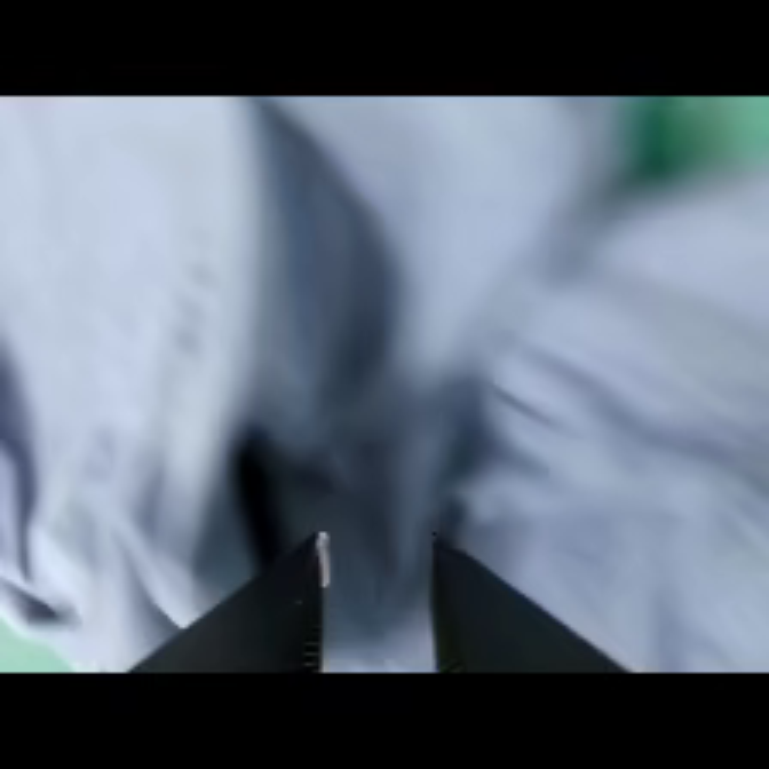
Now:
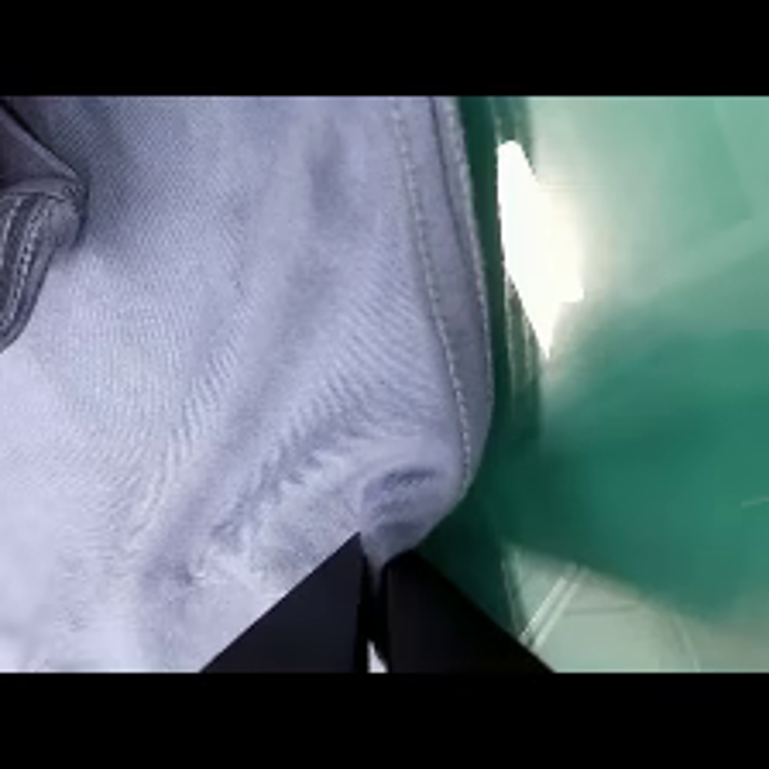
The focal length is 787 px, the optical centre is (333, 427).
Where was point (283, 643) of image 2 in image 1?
on the gripper
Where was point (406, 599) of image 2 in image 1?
on the gripper
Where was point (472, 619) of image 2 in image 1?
on the gripper
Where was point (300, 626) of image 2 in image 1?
on the gripper
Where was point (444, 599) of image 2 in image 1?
on the gripper
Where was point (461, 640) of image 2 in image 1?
on the gripper
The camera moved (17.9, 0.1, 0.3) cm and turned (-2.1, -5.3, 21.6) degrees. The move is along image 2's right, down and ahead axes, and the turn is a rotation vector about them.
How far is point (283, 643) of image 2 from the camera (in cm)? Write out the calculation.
In image 1: it moves with the camera, so can't triangulate
Depth ~ 13.6 cm
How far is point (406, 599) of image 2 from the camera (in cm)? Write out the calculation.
In image 1: it moves with the camera, so can't triangulate
Depth ~ 15.5 cm
